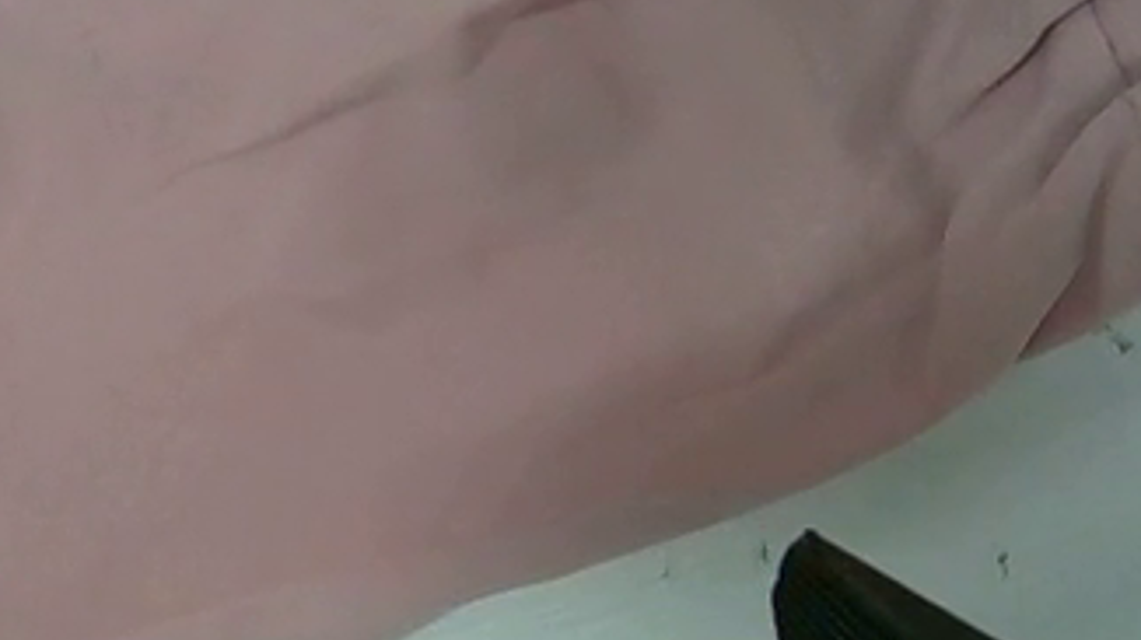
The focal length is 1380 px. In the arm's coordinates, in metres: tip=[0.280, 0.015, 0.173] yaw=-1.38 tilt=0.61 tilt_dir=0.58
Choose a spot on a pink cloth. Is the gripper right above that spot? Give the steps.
Pink cloth: pixel (309, 89)
Going straight down, the gripper lands at: (563, 285)
Gap right in the image ≈ -0.053 m
Gap up in the image ≈ 0.035 m
Image right, in the arm's axes = (cos(yaw), sin(yaw)) = (cos(-1.38), sin(-1.38)) = (0.190, -0.982)
Image up, in the arm's axes = (-sin(yaw), cos(yaw)) = (0.982, 0.190)
Move = gap right × image right + gap up × image up = -0.053 × (0.190, -0.982) + 0.035 × (0.982, 0.190) = (0.024, 0.059) m
New position = tip + move = (0.280, 0.015) + (0.024, 0.059) = (0.304, 0.074) m
Length of the move = √(0.024² + 0.059²) = 0.064 m
Lined up (within 0.02 m)? 0.064 ≥ 0.02, so no
